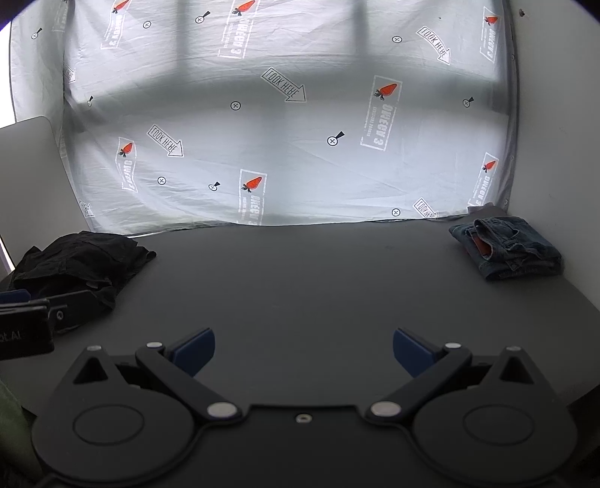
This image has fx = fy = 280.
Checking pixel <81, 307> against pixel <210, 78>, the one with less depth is pixel <81, 307>.
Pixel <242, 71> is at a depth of 67.5 centimetres.
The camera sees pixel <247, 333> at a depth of 52.1 centimetres.
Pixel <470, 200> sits 94.2 centimetres from the camera.
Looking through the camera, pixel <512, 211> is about 86.7 centimetres away.
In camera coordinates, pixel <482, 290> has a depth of 59.6 centimetres.
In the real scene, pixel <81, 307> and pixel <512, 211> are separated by 142.4 centimetres, point to point.
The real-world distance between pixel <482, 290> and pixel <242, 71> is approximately 89.5 centimetres.
